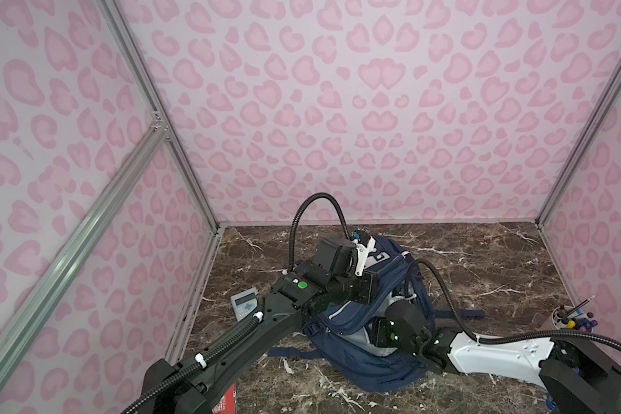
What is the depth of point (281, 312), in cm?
52.3
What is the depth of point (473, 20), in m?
0.801
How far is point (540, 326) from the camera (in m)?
0.959
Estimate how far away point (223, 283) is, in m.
1.073
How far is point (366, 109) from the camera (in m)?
0.956
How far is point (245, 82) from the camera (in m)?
0.897
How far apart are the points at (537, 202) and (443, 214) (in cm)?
32.0
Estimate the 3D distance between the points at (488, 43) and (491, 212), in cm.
57.2
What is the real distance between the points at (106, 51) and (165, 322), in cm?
68.6
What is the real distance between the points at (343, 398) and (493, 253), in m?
0.665
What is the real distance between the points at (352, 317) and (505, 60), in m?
0.742
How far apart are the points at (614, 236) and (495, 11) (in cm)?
65.3
